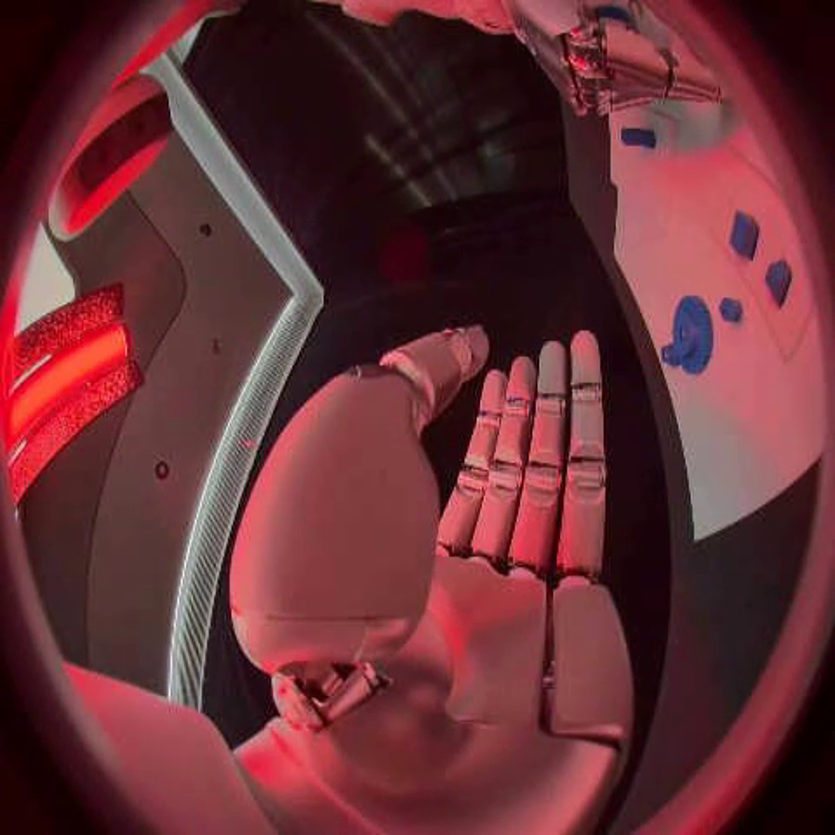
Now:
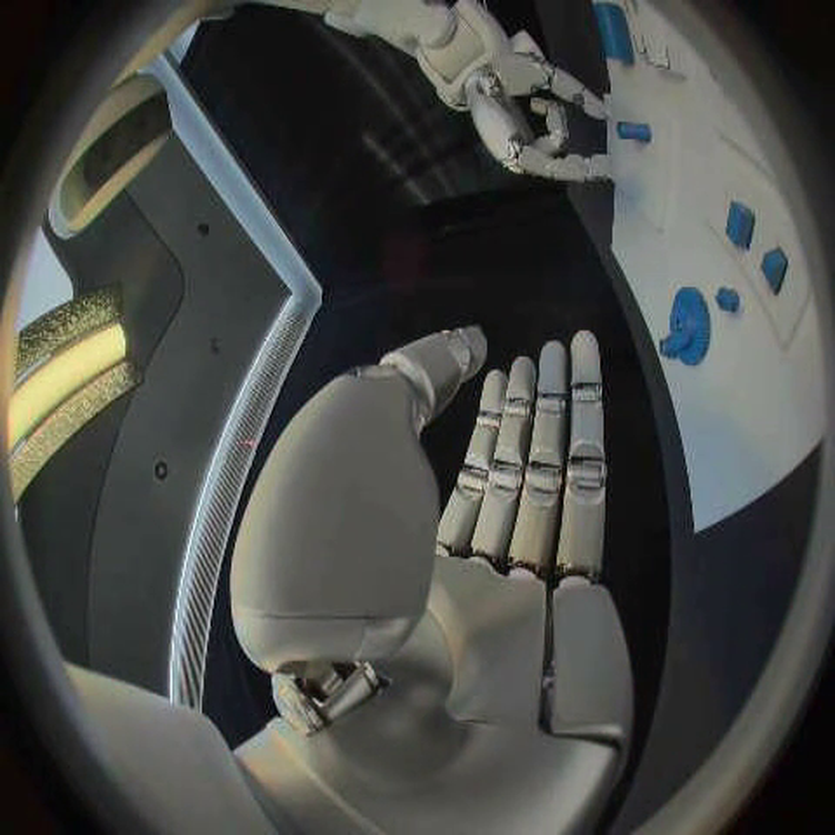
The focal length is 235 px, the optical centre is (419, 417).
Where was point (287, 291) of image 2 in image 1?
[289, 292]
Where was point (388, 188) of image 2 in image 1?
[390, 190]
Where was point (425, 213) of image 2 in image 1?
[426, 215]
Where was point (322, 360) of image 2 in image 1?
[323, 361]
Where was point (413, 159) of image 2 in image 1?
[415, 161]
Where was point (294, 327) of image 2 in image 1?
[295, 328]
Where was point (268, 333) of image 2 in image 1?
[270, 333]
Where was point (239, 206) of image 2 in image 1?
[240, 207]
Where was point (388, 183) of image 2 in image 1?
[391, 185]
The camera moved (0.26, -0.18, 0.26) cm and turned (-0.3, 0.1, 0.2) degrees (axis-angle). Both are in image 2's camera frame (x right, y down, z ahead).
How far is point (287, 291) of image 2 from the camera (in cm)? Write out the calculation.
Match in image 1: (289, 292)
Lens distortion: too large to triangulate
Depth: about 151.8 cm
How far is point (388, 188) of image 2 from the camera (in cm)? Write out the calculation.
Match in image 1: (390, 190)
Lens distortion: small
Corrected for the turn = (390, 190) rotated by (0.3, -0.1, -0.2) degrees = (389, 188)
Shift in x = 389 - 388 = 1 px, too small to triangulate
Depth: about 105.3 cm
